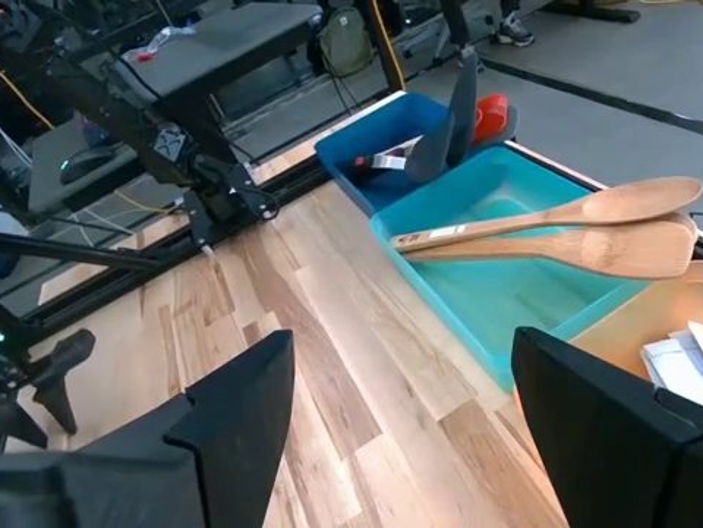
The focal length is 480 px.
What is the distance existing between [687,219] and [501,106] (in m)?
0.266

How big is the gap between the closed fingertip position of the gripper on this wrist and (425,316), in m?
0.394

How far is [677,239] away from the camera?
1.134ft

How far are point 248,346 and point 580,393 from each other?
0.511 metres

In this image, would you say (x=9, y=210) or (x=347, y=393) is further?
(x=9, y=210)

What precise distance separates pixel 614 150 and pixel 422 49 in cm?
177.2

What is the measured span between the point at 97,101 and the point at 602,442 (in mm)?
642

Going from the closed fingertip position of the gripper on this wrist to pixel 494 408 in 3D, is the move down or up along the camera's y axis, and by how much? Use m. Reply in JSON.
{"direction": "down", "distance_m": 0.102}

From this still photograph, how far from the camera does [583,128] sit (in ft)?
6.528

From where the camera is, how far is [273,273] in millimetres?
647

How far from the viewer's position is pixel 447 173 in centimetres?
54.4

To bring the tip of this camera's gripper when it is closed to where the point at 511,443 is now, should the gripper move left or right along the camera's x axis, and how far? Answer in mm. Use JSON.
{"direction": "right", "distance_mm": 112}

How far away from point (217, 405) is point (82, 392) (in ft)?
2.085

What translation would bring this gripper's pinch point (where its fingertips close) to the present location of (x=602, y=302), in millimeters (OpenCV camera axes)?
(175, 10, 240)

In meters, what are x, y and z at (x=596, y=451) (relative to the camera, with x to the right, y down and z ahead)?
(0.039, 0.030, 0.074)

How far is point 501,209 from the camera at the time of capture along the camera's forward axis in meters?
0.572

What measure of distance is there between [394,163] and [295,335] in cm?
26.5

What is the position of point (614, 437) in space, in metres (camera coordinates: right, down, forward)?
(0.039, 0.026, 0.069)

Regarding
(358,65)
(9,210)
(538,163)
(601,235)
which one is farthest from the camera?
(358,65)

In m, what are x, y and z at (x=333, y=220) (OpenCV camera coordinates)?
(-0.026, -0.063, 0.691)

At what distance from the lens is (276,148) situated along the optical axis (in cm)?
292.9

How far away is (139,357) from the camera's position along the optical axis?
613mm

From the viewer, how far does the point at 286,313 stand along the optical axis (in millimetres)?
578

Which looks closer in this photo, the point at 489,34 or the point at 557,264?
the point at 557,264

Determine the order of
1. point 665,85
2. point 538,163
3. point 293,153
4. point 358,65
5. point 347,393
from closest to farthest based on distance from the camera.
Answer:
point 347,393, point 538,163, point 293,153, point 665,85, point 358,65

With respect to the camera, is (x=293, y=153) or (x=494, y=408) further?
(x=293, y=153)

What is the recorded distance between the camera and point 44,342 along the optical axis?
0.720m
